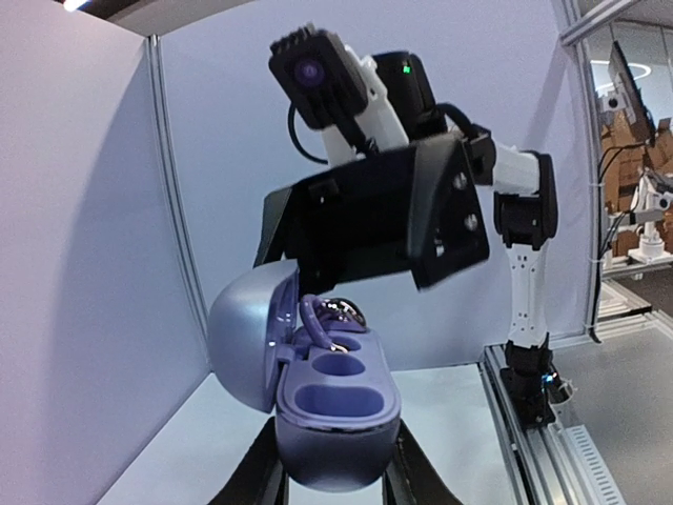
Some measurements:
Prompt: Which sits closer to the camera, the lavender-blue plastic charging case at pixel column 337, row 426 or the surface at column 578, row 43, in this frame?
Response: lavender-blue plastic charging case at pixel column 337, row 426

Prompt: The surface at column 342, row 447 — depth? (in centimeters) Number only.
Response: 6.0

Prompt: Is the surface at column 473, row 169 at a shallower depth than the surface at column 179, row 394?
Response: Yes

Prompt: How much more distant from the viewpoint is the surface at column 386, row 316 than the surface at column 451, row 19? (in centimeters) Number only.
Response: 18.9

